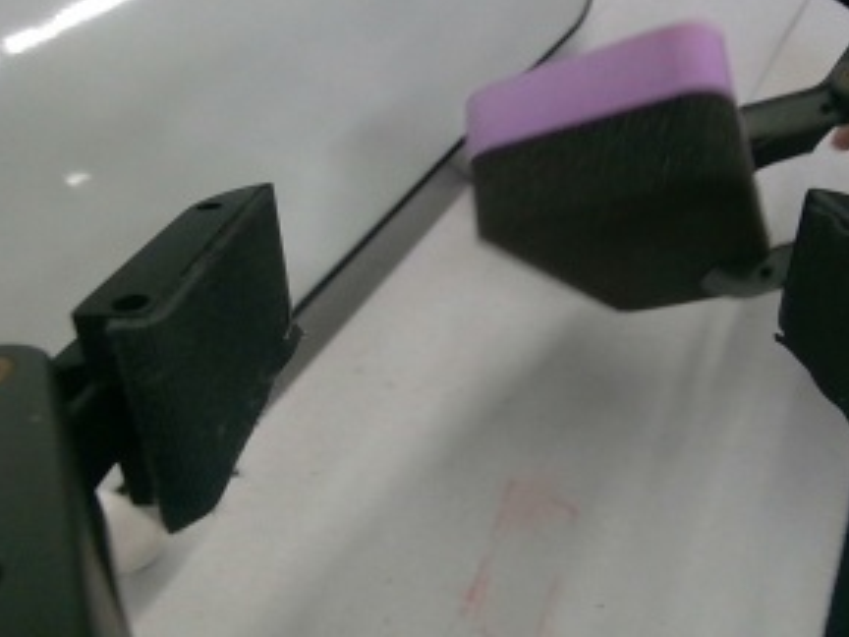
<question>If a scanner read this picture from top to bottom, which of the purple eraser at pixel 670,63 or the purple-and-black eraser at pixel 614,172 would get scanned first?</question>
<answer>The purple eraser</answer>
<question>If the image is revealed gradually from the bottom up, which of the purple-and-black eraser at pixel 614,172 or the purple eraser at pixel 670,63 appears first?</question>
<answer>The purple-and-black eraser</answer>
